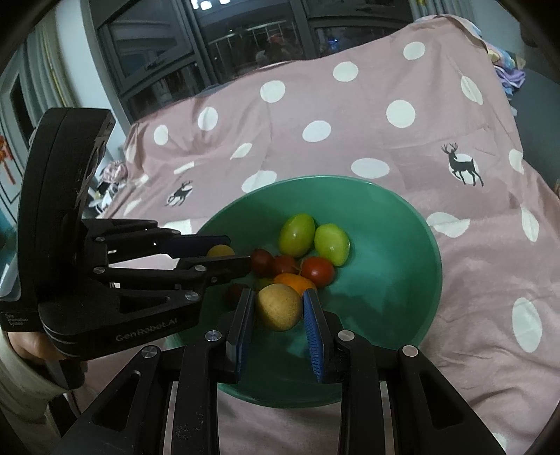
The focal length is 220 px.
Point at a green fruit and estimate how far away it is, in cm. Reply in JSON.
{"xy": [331, 240], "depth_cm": 21.4}
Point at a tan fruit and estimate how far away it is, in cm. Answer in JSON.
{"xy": [279, 303], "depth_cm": 10.9}
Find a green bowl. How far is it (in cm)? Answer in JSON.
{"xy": [384, 296], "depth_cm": 18.0}
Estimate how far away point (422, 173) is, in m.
0.30
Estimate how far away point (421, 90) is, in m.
0.31
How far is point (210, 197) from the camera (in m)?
0.41
